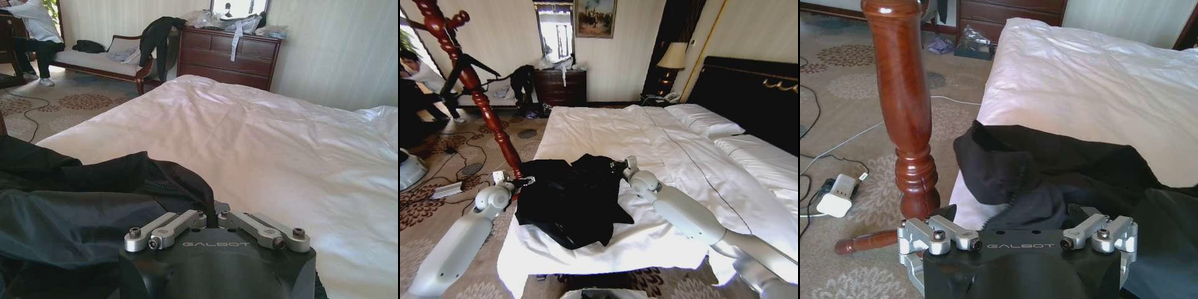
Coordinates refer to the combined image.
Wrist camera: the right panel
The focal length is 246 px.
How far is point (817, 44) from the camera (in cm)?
237.6
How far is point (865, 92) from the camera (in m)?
1.795
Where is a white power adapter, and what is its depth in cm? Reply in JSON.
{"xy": [836, 194], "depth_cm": 95.9}
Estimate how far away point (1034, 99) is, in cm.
62.4
